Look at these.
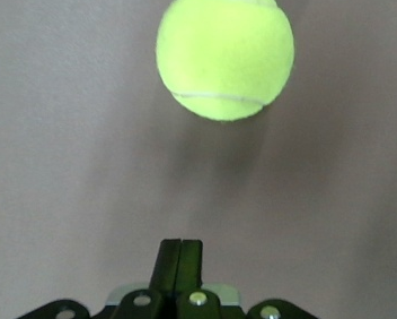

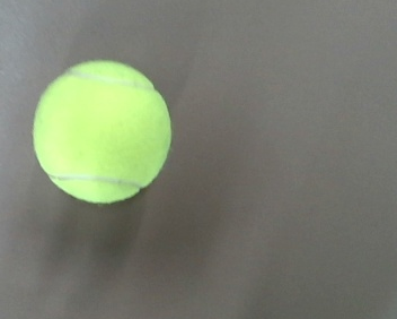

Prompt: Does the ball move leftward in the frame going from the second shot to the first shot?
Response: No.

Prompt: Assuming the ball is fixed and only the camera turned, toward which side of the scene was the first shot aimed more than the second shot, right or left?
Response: Left.

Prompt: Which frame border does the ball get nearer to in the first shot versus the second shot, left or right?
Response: Right.

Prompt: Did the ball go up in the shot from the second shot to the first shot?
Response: Yes.

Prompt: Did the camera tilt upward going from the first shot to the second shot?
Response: Yes.

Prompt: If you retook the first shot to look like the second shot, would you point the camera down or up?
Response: Up.

